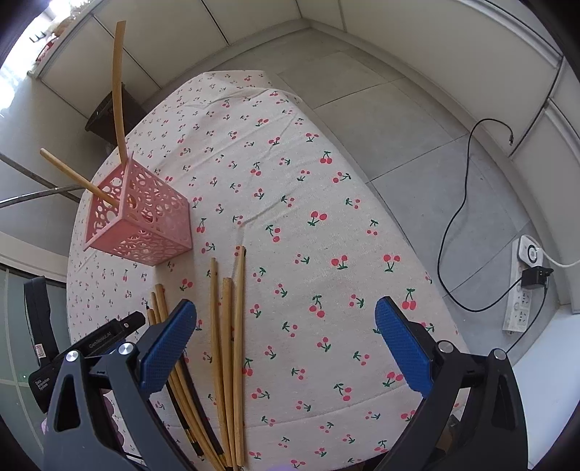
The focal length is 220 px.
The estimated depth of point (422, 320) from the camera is 14.7 cm.
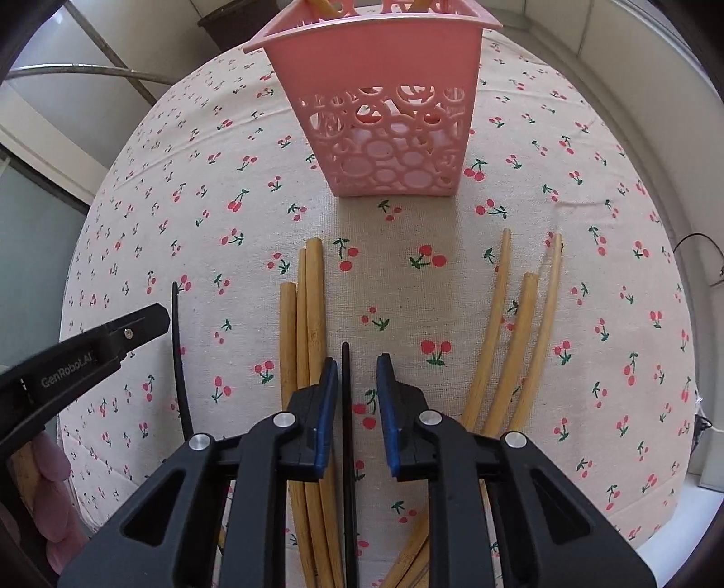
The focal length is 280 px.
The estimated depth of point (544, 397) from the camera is 10.5 cm.
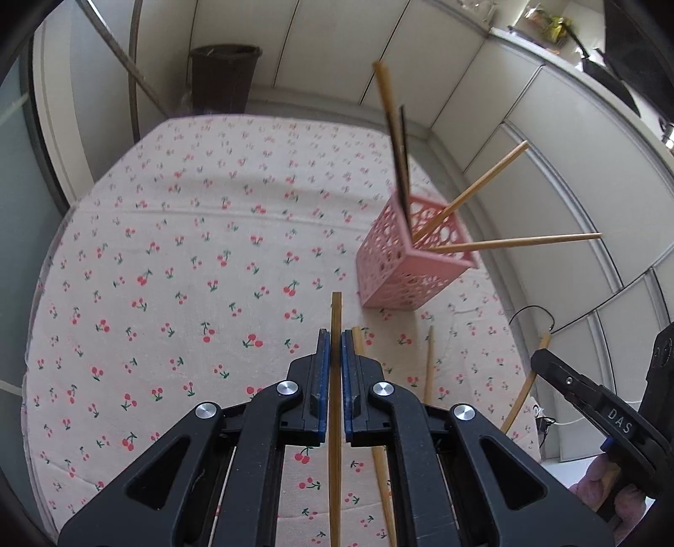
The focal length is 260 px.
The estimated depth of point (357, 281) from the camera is 28.1 cm.
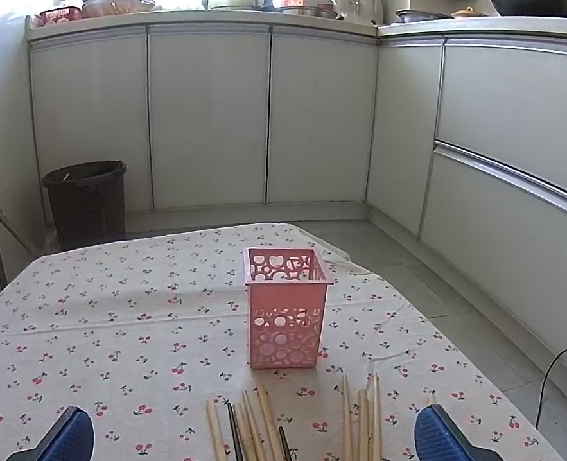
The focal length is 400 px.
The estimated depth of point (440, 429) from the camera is 8.8 cm.
